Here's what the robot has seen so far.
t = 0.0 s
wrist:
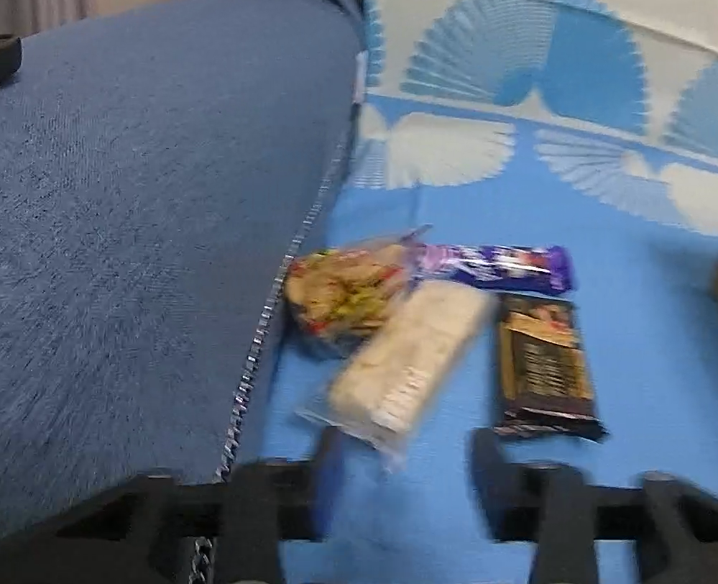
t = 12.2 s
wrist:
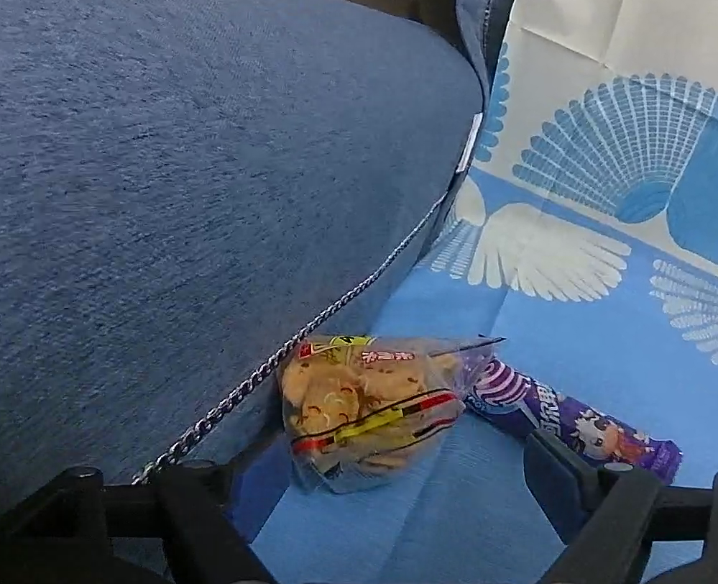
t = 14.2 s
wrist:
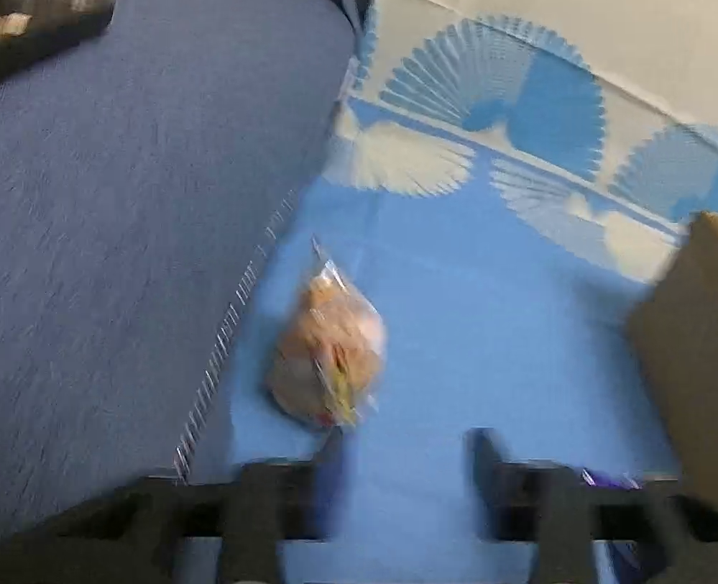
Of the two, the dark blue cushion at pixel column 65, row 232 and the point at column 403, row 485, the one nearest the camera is the dark blue cushion at pixel column 65, row 232.
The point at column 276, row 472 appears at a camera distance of 3.9 in.
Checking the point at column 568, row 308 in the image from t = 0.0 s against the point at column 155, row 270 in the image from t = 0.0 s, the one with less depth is the point at column 155, row 270 in the image from t = 0.0 s.
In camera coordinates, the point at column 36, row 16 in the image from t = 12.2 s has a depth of 3.0 in.
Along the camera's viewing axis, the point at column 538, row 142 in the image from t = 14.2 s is 23.7 in out.
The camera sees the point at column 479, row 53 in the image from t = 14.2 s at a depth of 22.1 in.
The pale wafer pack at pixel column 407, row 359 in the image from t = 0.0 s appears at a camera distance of 9.7 in.
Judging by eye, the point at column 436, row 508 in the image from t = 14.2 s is 9.6 in from the camera.
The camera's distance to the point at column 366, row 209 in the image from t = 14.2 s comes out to 18.9 in.
